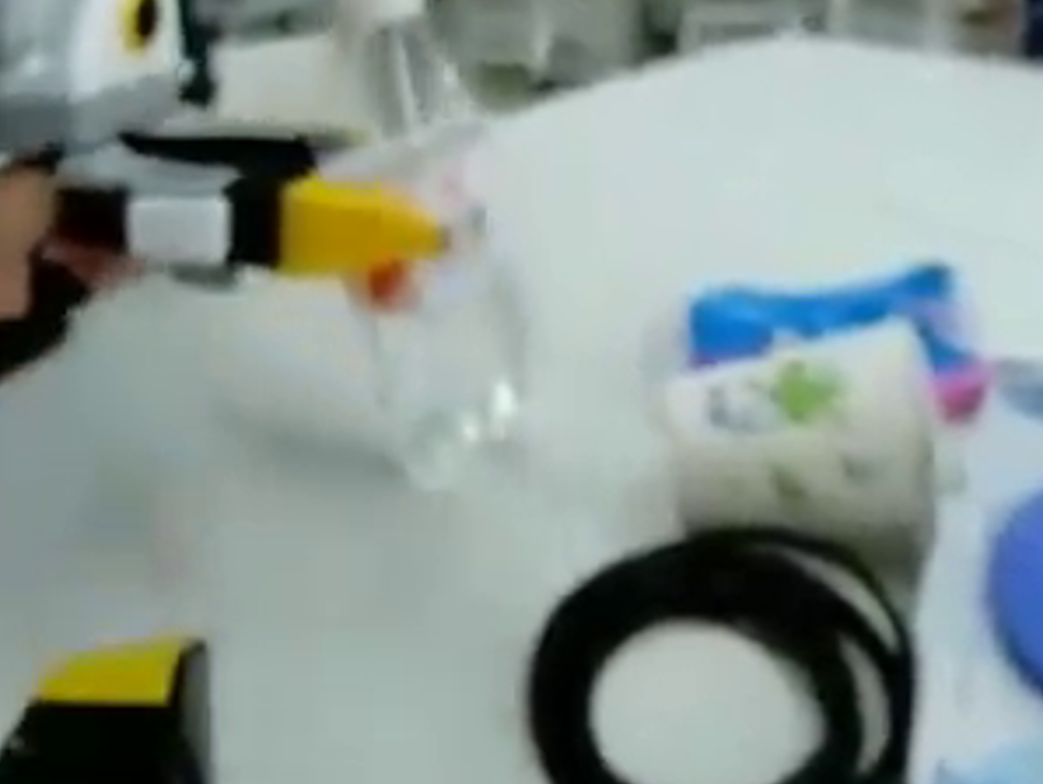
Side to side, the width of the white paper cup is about 83 mm.
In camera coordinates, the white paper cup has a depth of 216 mm.
